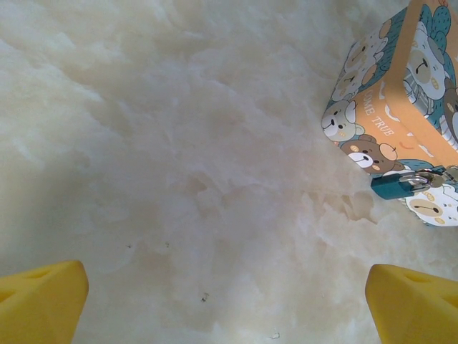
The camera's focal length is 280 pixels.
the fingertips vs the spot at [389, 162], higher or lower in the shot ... lower
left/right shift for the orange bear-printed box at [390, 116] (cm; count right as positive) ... 11
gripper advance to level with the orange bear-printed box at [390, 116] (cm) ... 12
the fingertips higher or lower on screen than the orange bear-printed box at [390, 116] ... lower
